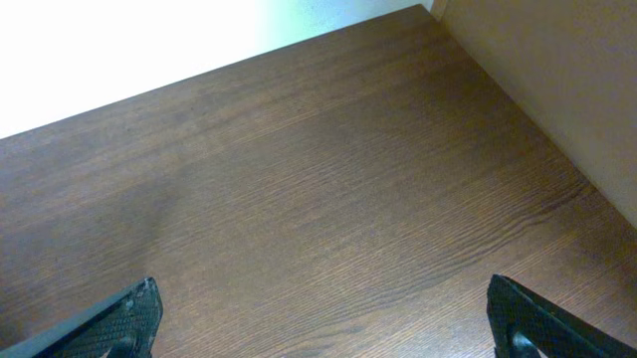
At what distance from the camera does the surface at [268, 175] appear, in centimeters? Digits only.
42.2
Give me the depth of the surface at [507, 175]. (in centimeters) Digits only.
43.3
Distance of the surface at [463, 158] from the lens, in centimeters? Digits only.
44.3
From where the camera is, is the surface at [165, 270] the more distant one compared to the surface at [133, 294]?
Yes.
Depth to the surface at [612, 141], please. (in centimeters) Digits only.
40.2
